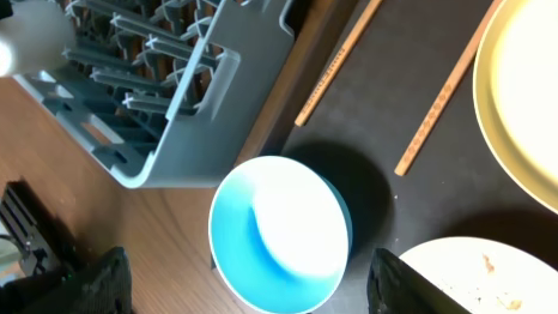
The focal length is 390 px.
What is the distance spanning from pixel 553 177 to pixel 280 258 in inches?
8.04

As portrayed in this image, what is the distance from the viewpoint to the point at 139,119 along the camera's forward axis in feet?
1.35

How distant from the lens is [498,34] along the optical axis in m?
0.26

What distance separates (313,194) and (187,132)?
0.11m

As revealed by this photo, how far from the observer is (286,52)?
1.117ft

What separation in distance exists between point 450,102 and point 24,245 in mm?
543

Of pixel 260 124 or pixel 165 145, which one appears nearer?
pixel 165 145

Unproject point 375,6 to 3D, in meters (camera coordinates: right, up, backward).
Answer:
(0.075, 0.118, -0.306)

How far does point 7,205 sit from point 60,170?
0.12 m

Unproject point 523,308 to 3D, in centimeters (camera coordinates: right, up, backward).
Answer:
(15.3, -9.5, -26.1)

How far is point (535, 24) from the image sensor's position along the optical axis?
25.8cm

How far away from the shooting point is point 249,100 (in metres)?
0.34

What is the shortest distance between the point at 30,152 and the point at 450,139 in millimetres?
553

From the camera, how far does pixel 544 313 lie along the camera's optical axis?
25.6cm

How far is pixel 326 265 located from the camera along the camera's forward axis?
0.31 meters

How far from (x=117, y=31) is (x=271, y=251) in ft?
0.96

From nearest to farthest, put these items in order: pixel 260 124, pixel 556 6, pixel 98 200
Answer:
1. pixel 556 6
2. pixel 260 124
3. pixel 98 200

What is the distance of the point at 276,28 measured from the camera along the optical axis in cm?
31.3

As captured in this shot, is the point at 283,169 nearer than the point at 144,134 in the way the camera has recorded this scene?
Yes

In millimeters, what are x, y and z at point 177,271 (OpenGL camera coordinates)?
(-107, -120, -407)

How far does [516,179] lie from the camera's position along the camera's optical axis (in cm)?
25.2

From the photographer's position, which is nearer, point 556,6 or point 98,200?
point 556,6

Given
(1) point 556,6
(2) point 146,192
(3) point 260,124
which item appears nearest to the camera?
(1) point 556,6
